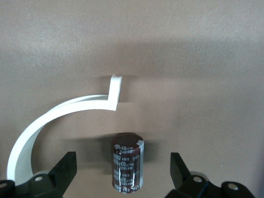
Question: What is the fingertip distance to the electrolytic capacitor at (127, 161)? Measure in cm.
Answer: 3.6

